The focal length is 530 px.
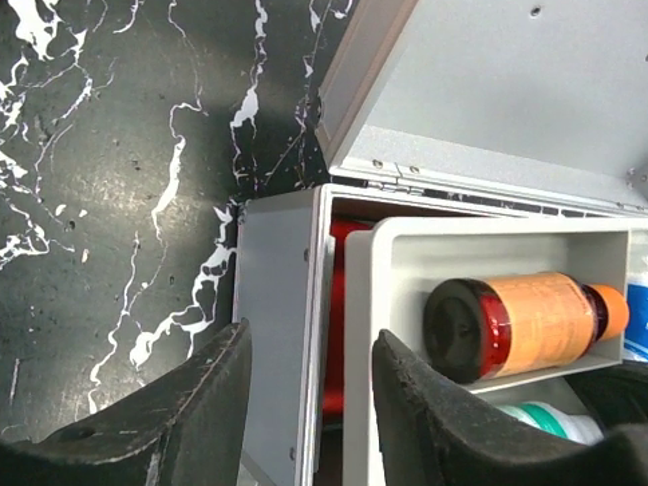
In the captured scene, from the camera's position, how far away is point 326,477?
24.0 cm

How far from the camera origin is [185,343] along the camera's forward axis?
1.051ft

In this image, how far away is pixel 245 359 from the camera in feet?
0.44

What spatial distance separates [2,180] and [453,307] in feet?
0.79

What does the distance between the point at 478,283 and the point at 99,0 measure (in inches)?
10.10

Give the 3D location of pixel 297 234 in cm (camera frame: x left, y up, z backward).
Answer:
(1.3, 0.4, -25.5)

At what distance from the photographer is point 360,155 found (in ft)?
0.79

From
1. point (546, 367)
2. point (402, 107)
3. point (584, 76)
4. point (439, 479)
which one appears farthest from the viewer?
point (584, 76)

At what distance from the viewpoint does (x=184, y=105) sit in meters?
0.32

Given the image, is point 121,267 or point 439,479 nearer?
point 439,479

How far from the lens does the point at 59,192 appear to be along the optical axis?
28.9 cm

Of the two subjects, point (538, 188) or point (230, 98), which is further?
point (230, 98)

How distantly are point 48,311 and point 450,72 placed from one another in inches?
9.73

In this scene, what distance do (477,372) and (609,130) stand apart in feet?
0.67

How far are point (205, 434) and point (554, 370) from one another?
0.629 ft

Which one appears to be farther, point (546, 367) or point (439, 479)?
point (546, 367)

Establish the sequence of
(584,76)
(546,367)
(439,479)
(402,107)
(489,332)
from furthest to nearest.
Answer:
(584,76) > (402,107) > (546,367) > (489,332) > (439,479)

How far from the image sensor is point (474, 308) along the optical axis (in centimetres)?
21.1

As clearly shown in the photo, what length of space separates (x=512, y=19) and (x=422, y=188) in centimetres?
8.8

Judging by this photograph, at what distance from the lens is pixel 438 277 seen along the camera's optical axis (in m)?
0.24

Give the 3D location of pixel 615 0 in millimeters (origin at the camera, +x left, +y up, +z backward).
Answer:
(-141, 117, -260)

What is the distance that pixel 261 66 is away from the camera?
0.34 meters

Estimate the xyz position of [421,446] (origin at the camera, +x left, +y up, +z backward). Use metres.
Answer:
(-0.015, -0.031, -0.079)
